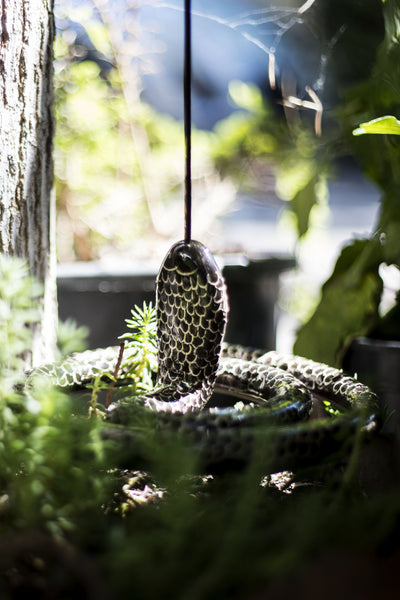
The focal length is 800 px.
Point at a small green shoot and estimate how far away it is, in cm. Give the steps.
Position in the image: (141, 347)
Edges: (139, 392), (144, 302)
Size in the image = √((144 − 139)² + (392 − 302)²) = 90 px
Actual size ≈ 5.5 cm
Depth = focal length × actual size ÷ size in the image = 800 × 5.5 ÷ 90 = 48.9 cm
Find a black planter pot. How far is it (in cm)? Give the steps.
Position in the image: (137, 286)
Edges: (59, 298), (277, 296)
Size in the image = √((277 − 59)² + (298 − 296)²) = 218 px
Actual size ≈ 25.8 cm
Depth = focal length × actual size ÷ size in the image = 800 × 25.8 ÷ 218 = 94.7 cm
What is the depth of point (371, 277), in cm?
76.9
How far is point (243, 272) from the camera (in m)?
1.007
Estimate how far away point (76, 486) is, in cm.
35.4
